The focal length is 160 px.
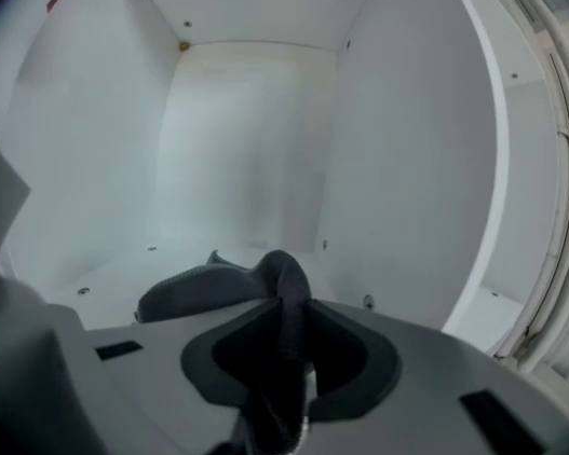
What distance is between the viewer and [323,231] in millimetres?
247

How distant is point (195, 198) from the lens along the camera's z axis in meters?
0.26

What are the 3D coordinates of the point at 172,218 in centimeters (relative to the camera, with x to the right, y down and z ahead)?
(-20.7, -1.5, 27.1)

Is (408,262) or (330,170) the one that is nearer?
(408,262)

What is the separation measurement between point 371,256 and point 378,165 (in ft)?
0.24

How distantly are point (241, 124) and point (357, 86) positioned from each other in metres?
0.18

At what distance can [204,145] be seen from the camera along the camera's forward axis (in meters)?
0.24

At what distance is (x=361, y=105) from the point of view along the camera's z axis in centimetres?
14.1

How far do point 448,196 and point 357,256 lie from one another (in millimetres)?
94

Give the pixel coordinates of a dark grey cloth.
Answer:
(200, 288)

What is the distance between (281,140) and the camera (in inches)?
9.47

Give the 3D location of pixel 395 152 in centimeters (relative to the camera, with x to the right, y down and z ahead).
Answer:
(7.8, -5.3, 9.3)

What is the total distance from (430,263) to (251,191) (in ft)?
0.82

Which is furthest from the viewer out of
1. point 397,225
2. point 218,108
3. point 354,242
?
point 218,108

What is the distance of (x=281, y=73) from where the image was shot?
0.21 m

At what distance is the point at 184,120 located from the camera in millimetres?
228

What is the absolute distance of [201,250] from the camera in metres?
0.24

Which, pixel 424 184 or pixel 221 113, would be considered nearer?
pixel 424 184
